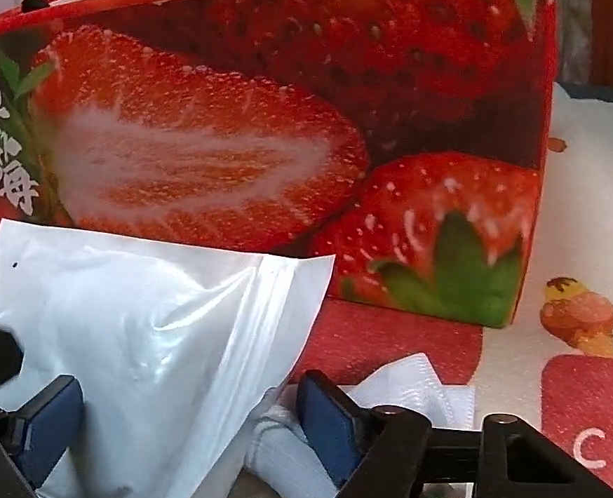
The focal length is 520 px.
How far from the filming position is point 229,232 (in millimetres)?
212

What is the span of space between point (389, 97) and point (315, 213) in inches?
2.14

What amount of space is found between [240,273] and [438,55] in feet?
0.285

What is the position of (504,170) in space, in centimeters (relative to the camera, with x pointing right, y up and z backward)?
(6.3, 2.4, -15.6)

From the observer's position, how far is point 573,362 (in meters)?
0.175

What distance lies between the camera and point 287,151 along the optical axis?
18.0cm

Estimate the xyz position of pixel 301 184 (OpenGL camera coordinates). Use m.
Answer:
(-0.001, 0.023, -0.186)

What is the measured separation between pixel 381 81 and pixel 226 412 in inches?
4.13

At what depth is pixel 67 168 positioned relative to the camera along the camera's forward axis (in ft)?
0.733

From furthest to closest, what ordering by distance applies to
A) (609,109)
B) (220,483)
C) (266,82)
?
1. (609,109)
2. (266,82)
3. (220,483)

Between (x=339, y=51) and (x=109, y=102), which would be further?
(x=109, y=102)

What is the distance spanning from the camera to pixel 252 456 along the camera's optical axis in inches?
5.05

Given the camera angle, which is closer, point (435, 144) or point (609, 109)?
point (435, 144)

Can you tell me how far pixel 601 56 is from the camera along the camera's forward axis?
1.678 feet

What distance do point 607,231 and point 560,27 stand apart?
38.9cm

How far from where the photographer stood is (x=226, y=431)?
126 millimetres

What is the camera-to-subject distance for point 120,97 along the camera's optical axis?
0.189m

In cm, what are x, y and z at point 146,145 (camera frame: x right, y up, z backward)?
(-6.2, 4.2, -19.9)

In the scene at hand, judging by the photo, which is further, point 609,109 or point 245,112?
point 609,109

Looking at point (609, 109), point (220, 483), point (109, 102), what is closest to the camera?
point (220, 483)

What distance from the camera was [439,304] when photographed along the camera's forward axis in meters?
0.196

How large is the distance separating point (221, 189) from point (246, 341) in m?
0.078

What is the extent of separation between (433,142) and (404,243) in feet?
0.136
